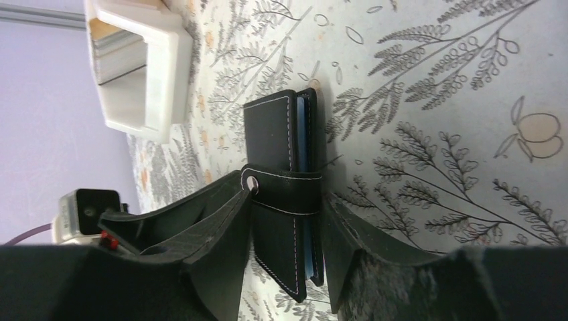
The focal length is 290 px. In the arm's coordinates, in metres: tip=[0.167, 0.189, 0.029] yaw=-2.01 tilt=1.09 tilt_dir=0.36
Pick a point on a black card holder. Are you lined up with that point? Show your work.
Black card holder: pixel (287, 197)
Spot straight below the gripper: (285, 199)
Error right in the image ≈ 0.010 m
Error up in the image ≈ 0.005 m
Image right, in the arm's axes = (cos(yaw), sin(yaw)) = (cos(-2.01), sin(-2.01)) = (-0.425, -0.905)
Image up, in the arm's axes = (-sin(yaw), cos(yaw)) = (0.905, -0.425)
Move = error right × image right + error up × image up = 0.010 × (-0.425, -0.905) + 0.005 × (0.905, -0.425) = (0.000, -0.011) m
Goal = tip + move = (0.167, 0.189) + (0.000, -0.011) = (0.167, 0.178) m
Distance to move = √(0.000² + (-0.011)²) = 0.011 m
Lined up (within 0.02 m)? 0.011 < 0.02, so yes
